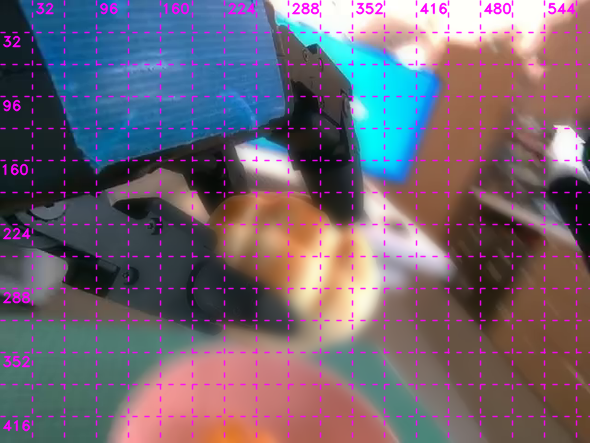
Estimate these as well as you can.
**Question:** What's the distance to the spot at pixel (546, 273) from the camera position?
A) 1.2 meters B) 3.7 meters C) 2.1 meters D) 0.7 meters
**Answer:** C)

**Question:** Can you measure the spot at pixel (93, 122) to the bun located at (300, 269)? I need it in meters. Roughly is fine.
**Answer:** 0.1 meters.

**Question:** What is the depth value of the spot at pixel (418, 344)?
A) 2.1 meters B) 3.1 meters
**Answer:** A)

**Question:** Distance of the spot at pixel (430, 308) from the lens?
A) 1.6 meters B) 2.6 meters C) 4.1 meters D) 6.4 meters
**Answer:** B)

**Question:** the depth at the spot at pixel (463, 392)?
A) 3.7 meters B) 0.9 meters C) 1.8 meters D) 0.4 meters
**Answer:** C)

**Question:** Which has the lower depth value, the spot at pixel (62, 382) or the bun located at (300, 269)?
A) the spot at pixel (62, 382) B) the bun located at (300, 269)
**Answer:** B)

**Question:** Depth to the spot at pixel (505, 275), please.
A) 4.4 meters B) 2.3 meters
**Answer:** B)

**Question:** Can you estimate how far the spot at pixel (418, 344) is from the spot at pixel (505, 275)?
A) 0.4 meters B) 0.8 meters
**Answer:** B)

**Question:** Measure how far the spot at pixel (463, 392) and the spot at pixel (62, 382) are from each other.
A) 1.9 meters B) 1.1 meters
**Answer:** A)

